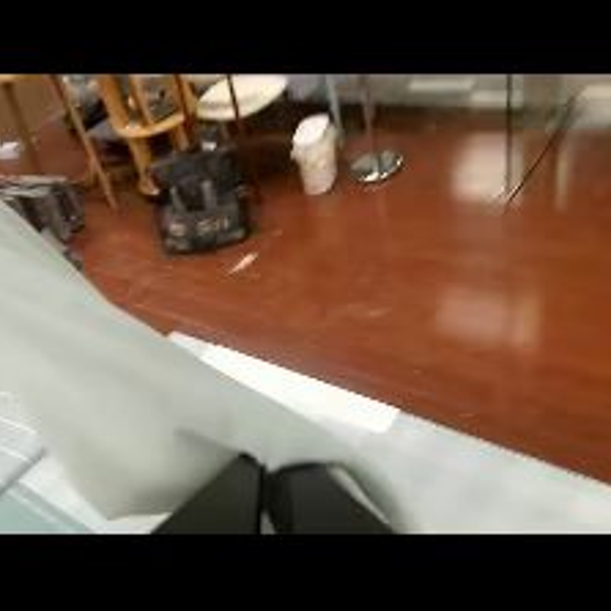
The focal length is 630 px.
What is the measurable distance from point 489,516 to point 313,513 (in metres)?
0.67

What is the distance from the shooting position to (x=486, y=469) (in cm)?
79.4

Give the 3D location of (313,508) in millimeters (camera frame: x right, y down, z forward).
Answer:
(2, 47, 143)

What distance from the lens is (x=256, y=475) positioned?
0.16 meters

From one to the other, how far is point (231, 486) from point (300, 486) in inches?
0.69

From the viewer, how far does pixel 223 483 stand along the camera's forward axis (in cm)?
15.4

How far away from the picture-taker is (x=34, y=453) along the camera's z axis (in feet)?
3.24

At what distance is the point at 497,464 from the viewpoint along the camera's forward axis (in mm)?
799

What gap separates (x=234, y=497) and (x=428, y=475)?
0.70 m

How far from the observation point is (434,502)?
77.2cm

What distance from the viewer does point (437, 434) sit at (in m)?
0.85

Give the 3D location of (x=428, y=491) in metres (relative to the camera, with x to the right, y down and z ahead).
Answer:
(0.154, 0.233, 0.784)

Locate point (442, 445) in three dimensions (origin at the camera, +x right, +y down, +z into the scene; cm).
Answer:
(18.0, 18.4, 83.2)

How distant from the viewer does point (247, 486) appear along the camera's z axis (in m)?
0.15

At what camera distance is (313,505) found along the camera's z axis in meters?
0.14
